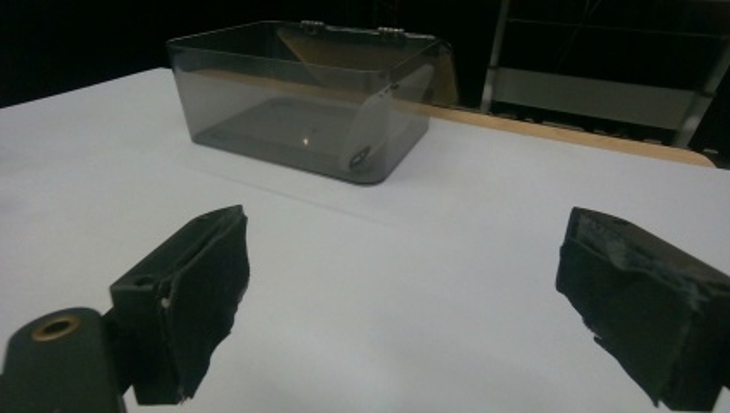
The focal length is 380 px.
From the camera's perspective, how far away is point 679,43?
1.382 meters

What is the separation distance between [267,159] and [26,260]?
190 mm

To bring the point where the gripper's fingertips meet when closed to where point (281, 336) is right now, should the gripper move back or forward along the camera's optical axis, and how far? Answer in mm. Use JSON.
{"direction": "forward", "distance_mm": 87}

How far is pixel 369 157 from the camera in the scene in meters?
0.313

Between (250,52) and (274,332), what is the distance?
36.6cm

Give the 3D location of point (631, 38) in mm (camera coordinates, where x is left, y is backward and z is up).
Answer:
(-1036, -1442, 650)

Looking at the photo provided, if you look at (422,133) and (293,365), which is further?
(422,133)

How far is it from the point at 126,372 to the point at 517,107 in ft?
6.145

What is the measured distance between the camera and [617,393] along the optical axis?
175mm

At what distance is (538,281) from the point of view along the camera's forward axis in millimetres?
235

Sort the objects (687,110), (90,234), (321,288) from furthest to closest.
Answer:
(687,110), (90,234), (321,288)

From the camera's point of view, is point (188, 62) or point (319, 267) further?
point (188, 62)

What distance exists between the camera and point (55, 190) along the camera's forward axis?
31.6 cm

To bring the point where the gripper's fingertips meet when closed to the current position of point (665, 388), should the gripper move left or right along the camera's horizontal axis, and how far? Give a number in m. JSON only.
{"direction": "right", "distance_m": 0.044}

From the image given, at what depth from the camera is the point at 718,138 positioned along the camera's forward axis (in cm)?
142.1

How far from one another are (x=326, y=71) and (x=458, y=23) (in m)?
1.612

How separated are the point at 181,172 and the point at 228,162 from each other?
0.139ft

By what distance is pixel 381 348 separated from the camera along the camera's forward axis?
0.193 meters

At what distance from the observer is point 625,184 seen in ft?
1.105

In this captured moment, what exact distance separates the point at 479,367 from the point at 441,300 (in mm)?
45

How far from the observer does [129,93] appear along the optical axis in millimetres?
532

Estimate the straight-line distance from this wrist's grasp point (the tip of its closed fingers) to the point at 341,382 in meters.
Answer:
0.104

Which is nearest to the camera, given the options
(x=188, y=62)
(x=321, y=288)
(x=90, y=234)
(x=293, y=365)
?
(x=293, y=365)

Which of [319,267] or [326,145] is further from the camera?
[326,145]

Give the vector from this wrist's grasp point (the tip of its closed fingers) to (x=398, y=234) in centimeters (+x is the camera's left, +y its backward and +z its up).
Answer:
(-1.6, -15.9, -1.4)

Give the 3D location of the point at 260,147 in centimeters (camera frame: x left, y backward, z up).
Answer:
(9.8, -35.3, 5.5)

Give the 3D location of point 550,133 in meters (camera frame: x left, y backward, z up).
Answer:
(-0.240, -0.483, 0.094)
